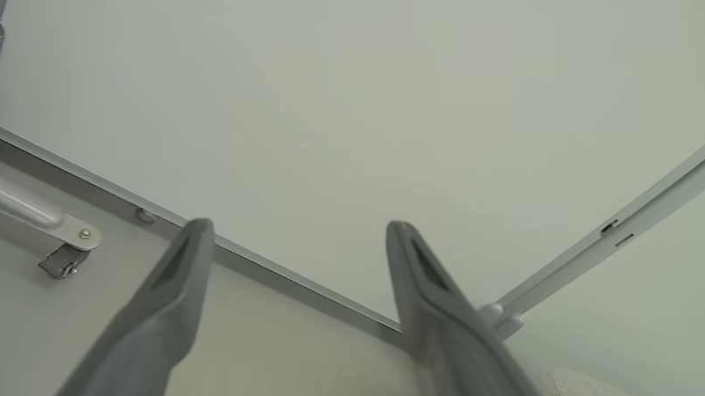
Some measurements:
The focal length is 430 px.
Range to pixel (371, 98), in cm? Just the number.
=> 61.2
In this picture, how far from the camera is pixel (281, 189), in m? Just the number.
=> 0.683
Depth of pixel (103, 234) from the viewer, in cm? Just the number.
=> 65.6
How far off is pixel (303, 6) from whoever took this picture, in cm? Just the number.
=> 52.9
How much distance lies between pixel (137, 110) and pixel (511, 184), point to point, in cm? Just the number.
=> 59.0
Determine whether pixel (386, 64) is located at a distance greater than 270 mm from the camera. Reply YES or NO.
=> YES.
